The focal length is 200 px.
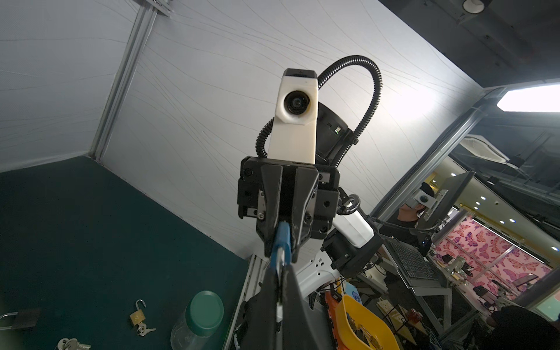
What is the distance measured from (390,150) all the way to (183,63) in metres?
0.77

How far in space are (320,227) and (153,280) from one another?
55.2cm

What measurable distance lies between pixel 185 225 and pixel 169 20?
66.4 cm

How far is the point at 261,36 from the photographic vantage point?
2.077ft

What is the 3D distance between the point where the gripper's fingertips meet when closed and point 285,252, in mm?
14

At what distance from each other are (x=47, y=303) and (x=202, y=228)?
1.513 ft

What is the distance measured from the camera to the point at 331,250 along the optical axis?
19.37 inches

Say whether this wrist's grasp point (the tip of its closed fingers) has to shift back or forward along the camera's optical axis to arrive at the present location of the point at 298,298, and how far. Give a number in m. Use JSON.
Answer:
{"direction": "back", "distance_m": 0.022}

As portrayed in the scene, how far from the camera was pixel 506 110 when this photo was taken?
509 millimetres

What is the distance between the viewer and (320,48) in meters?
0.62

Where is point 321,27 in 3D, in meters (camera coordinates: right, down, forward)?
(0.140, -0.408, 0.611)

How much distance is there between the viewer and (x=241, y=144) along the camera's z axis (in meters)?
0.72

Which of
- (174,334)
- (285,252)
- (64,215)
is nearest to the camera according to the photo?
(285,252)

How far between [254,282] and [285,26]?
0.82m

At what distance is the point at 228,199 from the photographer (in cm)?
78.2

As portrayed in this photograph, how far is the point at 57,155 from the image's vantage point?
645 mm

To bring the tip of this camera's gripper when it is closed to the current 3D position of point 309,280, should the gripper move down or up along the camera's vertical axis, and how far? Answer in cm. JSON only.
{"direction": "down", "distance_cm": 20.8}

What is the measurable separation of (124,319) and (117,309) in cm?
2.7

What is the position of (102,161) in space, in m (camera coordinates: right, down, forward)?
(-0.701, -0.024, 0.793)

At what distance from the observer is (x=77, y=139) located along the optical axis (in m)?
0.68

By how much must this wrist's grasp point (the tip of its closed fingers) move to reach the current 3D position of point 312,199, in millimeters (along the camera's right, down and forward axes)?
(36, -22, 98)

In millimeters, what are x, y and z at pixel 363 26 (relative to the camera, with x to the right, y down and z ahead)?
(268, -403, 600)

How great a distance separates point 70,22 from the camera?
1.561 ft

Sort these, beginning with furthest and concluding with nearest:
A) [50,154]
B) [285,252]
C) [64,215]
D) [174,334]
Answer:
[50,154]
[64,215]
[174,334]
[285,252]

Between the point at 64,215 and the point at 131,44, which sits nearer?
the point at 64,215

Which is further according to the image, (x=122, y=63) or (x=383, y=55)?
(x=122, y=63)

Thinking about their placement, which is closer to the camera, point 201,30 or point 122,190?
point 201,30
